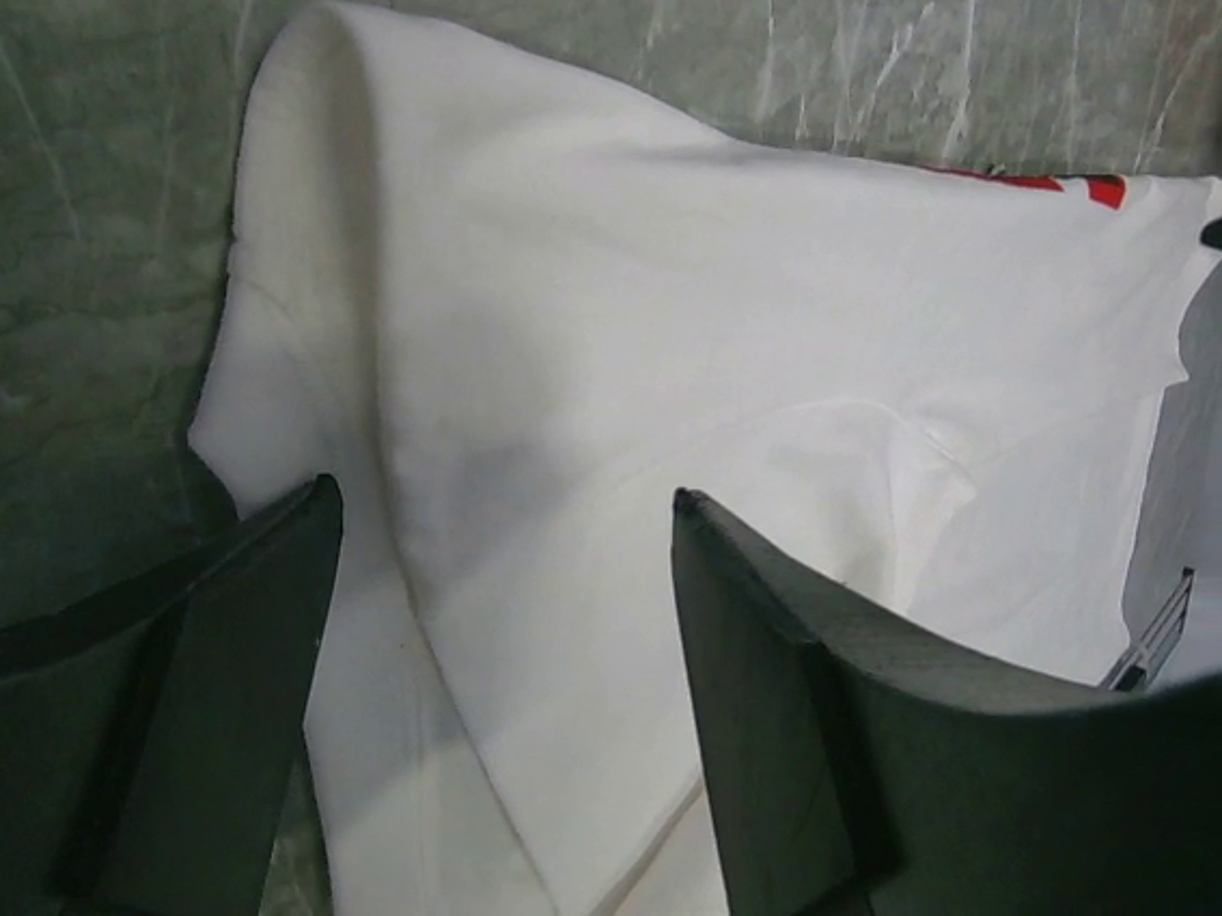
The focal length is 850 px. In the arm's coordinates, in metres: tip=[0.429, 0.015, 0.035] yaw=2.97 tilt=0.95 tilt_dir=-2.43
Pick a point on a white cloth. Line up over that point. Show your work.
White cloth: pixel (710, 313)
Where the gripper would land: (428, 476)
Offset right in the picture ≈ 0.085 m
Offset up in the picture ≈ 0.027 m
Picture right, in the arm's axes = (cos(yaw), sin(yaw)) = (cos(2.97), sin(2.97)) = (-0.985, 0.171)
Picture up, in the arm's axes = (-sin(yaw), cos(yaw)) = (-0.171, -0.985)
Move = offset right × picture right + offset up × picture up = 0.085 × (-0.985, 0.171) + 0.027 × (-0.171, -0.985) = (-0.088, -0.012) m
New position = tip + move = (0.429, 0.015) + (-0.088, -0.012) = (0.341, 0.003) m
Distance to move = √((-0.088)² + (-0.012)²) = 0.089 m
Lined up to begin with (within 0.02 m)? 0.089 ≥ 0.02, so no
